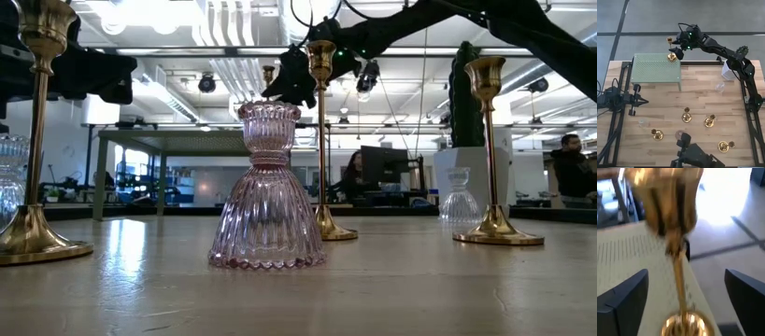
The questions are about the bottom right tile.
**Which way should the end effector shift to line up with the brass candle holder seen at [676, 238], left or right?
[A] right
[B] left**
[B]

